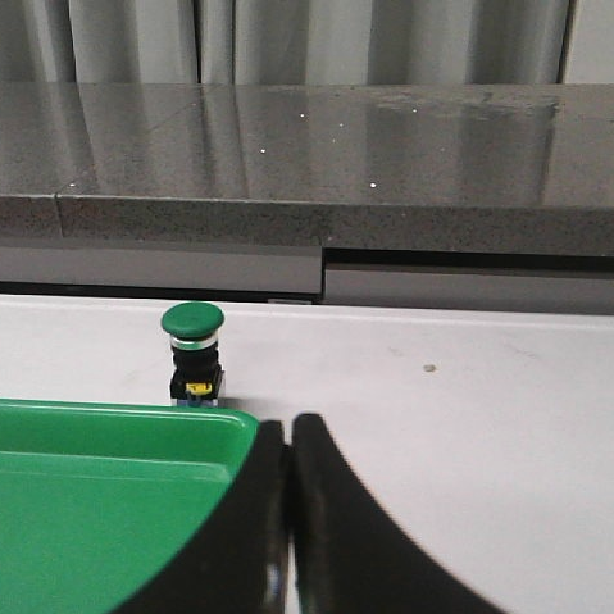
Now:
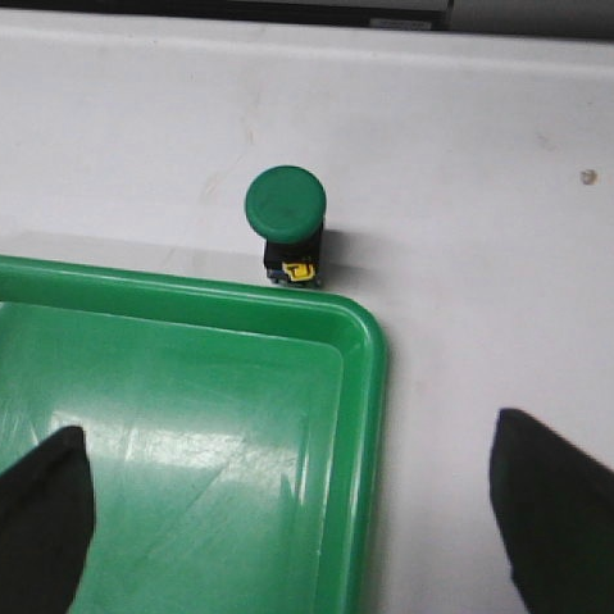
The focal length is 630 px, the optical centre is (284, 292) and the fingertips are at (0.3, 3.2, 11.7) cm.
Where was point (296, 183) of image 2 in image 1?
[202, 309]
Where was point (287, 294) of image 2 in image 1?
[184, 409]
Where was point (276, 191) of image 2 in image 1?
[186, 310]
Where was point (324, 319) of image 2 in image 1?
[215, 433]
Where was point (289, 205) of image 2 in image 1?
[195, 315]
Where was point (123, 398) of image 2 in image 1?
[9, 510]
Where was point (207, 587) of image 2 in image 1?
out of view
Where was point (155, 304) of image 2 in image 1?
[62, 430]
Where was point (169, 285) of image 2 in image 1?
[72, 408]
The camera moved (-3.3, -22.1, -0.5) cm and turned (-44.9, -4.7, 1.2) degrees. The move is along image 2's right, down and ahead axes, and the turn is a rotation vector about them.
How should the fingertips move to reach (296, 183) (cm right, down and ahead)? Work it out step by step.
In image 1: (202, 309)
Lens distortion: small
Corrected for the turn = (202, 309) rotated by (44.9, 4.7, -1.2) degrees = (231, -298)
Shift in y = -298 − 183 = -481 px
Pixels from centre = -298 − 292 = -590 px
Depth = (focal length × move down − pixels from centre × move ahead) ÷ shift = (630 × (-22.1) − (-590) × (-0.5)) ÷ (-481) = (-13923 − 295) ÷ (-481) = -14218 ÷ (-481) = 29.6 cm
Right of the camera = (x − centre x) × depth ÷ focal length = (296 − 284) × 29.6 ÷ 630 = 0.6 cm
Down from the camera = (y − centre y) × depth ÷ focal length = (183 − 292) × 29.6 ÷ 630 = -5.1 cm
Offset = (right, down, depth) − fingertips = (0.6, -5.1, 29.6) − (0.3, 3.2, 11.7) = (0.3, -8.3, 17.9) cm
Would the fingertips close on that exact spot? no
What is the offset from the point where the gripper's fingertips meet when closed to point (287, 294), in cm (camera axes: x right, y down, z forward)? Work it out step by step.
In image 1: (184, 409)
Lens distortion: small
Corrected for the turn = (184, 409) rotated by (44.9, 4.7, -1.2) degrees = (222, -135)
Shift in y = -135 − 294 = -429 px
Pixels from centre = -135 − 292 = -427 px
Depth = (focal length × move down − pixels from centre × move ahead) ÷ shift = (630 × (-22.1) − (-427) × (-0.5)) ÷ (-429) = (-13923 − 213.5) ÷ (-429) = -14136.5 ÷ (-429) = 33.0 cm
Right of the camera = (x − centre x) × depth ÷ focal length = (287 − 284) × 33.0 ÷ 630 = 0.2 cm
Down from the camera = (y − centre y) × depth ÷ focal length = (294 − 292) × 33.0 ÷ 630 = 0.1 cm
Offset = (right, down, depth) − fingertips = (0.2, 0.1, 33.0) − (0.3, 3.2, 11.7) = (-0.1, -3.1, 21.3) cm
Would the fingertips close on that exact spot? no
